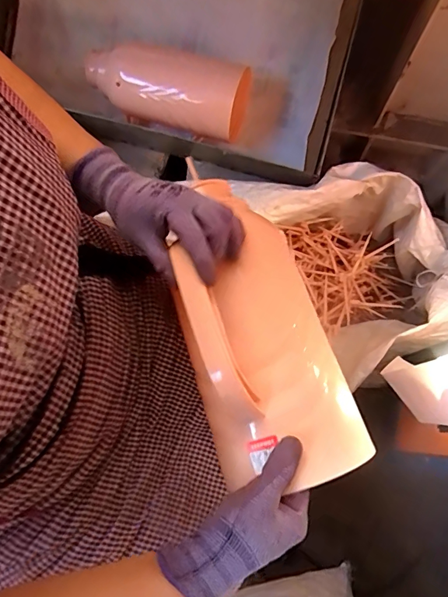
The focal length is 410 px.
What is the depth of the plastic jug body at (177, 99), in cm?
76.3
